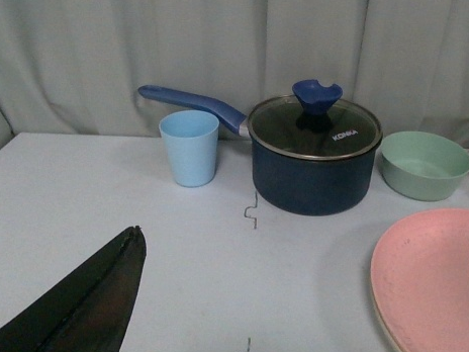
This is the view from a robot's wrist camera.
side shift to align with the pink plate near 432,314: Right by 147 millimeters
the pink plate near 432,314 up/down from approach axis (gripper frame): Down by 252 millimeters
